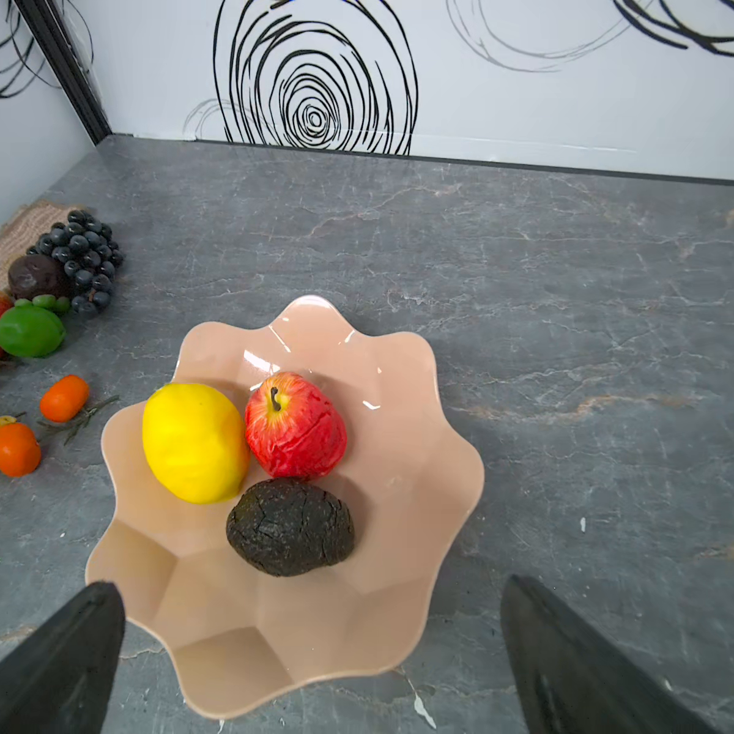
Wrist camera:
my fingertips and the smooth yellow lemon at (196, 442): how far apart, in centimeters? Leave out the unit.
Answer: 18.6
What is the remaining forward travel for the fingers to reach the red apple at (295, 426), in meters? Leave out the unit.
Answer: 0.162
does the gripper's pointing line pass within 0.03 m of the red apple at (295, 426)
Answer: no
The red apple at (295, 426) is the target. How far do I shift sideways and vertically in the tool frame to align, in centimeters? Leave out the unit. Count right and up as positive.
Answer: [-0.7, -6.8]
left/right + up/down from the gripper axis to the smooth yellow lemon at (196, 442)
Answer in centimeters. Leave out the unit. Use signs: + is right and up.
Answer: [-7.1, -7.5]
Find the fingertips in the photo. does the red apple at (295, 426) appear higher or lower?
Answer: higher
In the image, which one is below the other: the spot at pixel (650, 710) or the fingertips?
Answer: the spot at pixel (650, 710)
